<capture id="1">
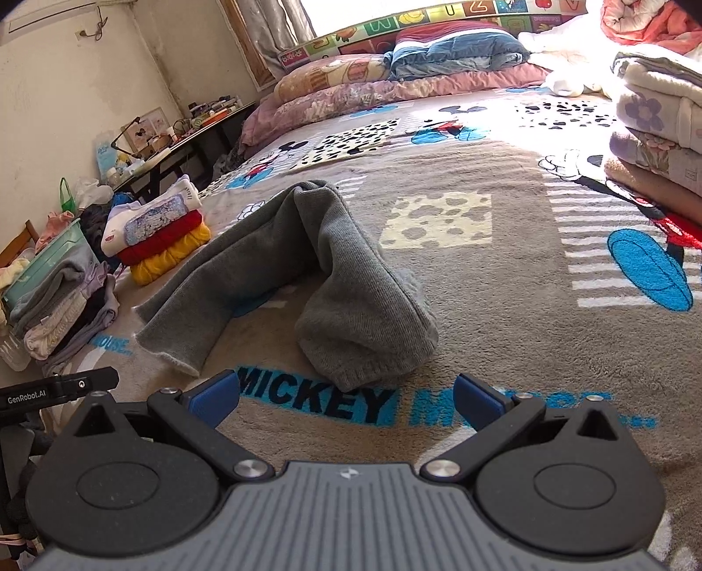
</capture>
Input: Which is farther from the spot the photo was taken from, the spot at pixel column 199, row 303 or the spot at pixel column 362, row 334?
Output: Looks like the spot at pixel column 199, row 303.
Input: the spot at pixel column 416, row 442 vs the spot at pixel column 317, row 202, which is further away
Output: the spot at pixel column 317, row 202
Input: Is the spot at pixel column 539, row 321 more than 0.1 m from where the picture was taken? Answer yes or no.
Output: Yes
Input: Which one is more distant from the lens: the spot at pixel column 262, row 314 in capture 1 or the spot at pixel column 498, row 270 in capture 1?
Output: That would be the spot at pixel column 262, row 314 in capture 1.
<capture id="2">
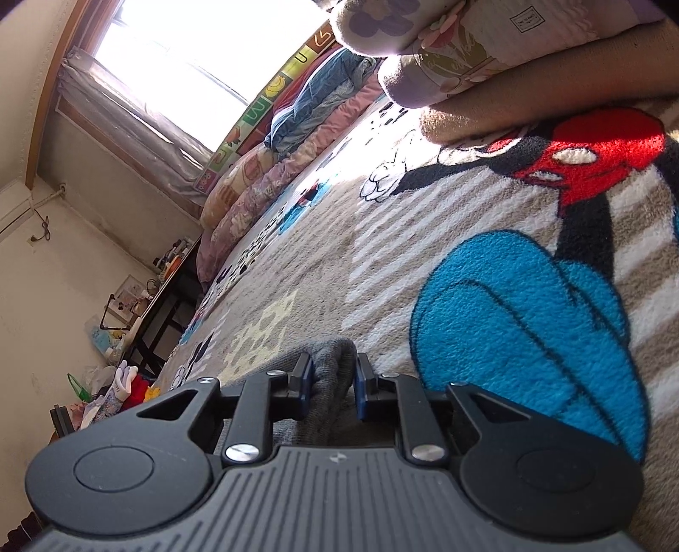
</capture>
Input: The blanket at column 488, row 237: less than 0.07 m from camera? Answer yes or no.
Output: No
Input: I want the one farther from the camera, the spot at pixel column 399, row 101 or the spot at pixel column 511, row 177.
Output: The spot at pixel column 399, row 101, I'd say.
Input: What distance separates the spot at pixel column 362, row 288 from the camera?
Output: The spot at pixel column 362, row 288 sits about 0.209 m away.
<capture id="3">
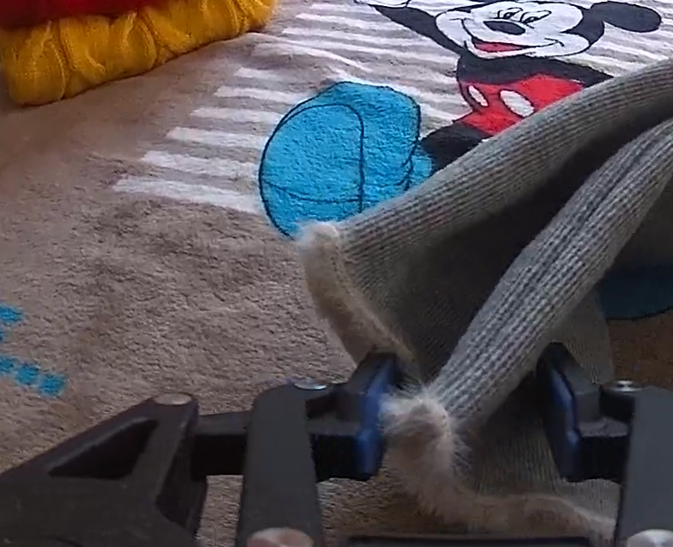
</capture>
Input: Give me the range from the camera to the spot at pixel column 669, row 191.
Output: Its depth is about 0.165 m.
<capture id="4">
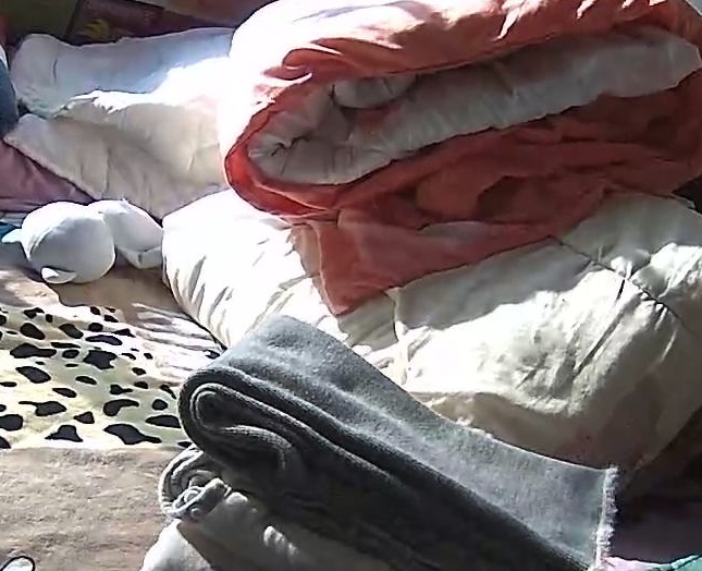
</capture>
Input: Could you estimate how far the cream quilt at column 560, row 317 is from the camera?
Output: About 0.749 m from the camera.
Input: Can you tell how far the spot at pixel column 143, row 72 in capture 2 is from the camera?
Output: It's 1.309 m away.
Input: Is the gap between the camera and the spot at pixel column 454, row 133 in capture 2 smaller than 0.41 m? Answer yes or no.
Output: Yes
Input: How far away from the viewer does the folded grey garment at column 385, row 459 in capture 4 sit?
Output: Estimated at 0.414 m.
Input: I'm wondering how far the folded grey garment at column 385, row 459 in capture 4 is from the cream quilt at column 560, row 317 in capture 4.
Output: I get 0.385 m.
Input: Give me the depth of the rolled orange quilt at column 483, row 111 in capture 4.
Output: Its depth is about 0.832 m.
